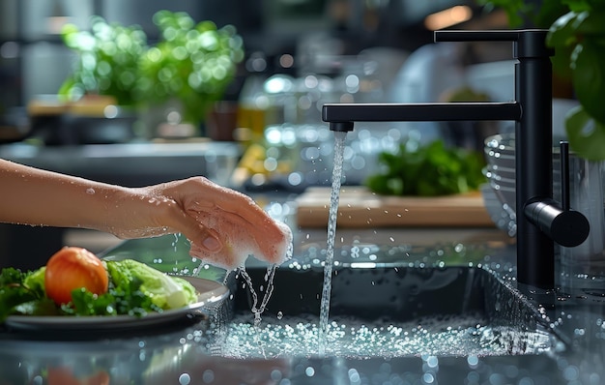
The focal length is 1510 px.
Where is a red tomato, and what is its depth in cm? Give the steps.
Pixel: (73, 274)
Opposite edges: (44, 280), (104, 268)
Apparent size = √((104 - 44)² + (280 - 268)²) = 61 px
Actual size ≈ 6.6 cm
Depth = focal length × actual size / apparent size = 1510 × 6.6 / 61 = 163.4 cm
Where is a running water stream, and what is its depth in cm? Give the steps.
Pixel: (331, 236)
Opposite edges: (320, 354), (341, 132)
Apparent size = √((341 - 320)² + (354 - 132)²) = 223 px
Actual size ≈ 27.3 cm
Depth = focal length × actual size / apparent size = 1510 × 27.3 / 223 = 184.9 cm
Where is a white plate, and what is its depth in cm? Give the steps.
Pixel: (124, 321)
Opposite edges: (6, 325), (228, 294)
Apparent size = √((228 - 6)² + (325 - 294)²) = 224 px
Actual size ≈ 24.1 cm
Depth = focal length × actual size / apparent size = 1510 × 24.1 / 224 = 162.5 cm
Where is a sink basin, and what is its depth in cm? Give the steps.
Pixel: (387, 316)
Opposite edges: (230, 313), (543, 316)
Apparent size = √((543 - 230)² + (316 - 313)²) = 313 px
Actual size ≈ 41.5 cm
Depth = focal length × actual size / apparent size = 1510 × 41.5 / 313 = 200.2 cm
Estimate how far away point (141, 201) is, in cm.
175.9
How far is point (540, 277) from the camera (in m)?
1.89
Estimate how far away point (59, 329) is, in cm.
161.5
